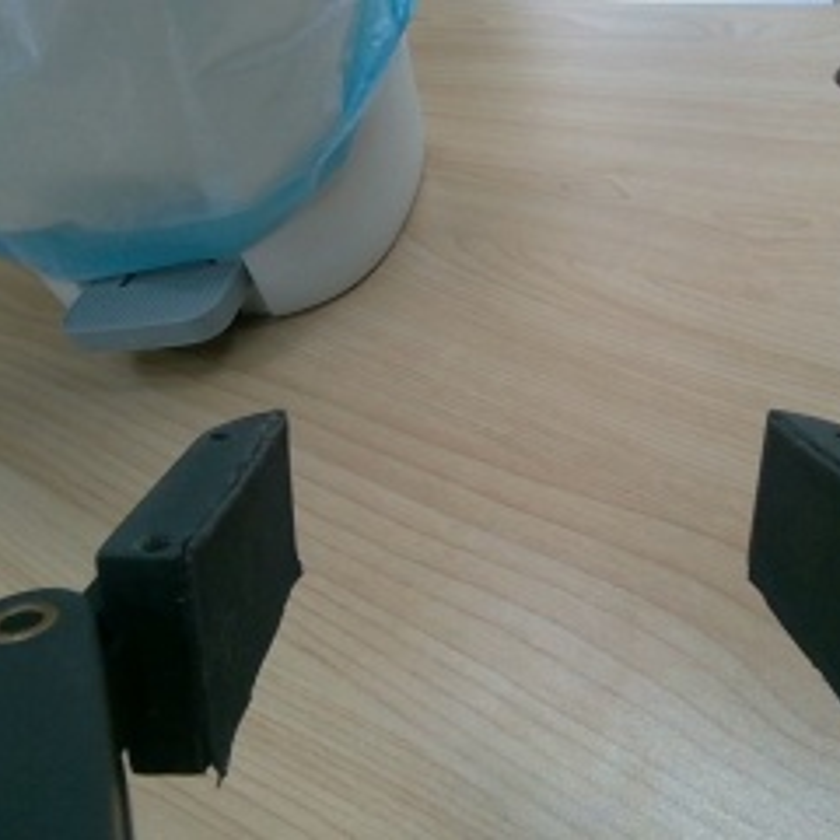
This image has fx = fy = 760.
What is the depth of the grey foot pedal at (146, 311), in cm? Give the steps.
Physical span: about 6.7 cm
Endpoints: (64, 325), (243, 295)
Span in the image = sqrt((243 - 64)^2 + (325 - 295)^2) = 181 px
Distance = focal length * physical span / span in the image = 760 * 6.7 / 181 = 28.1 cm
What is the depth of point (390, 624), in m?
0.202
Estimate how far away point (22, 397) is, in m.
0.307
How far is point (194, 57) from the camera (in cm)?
21.8
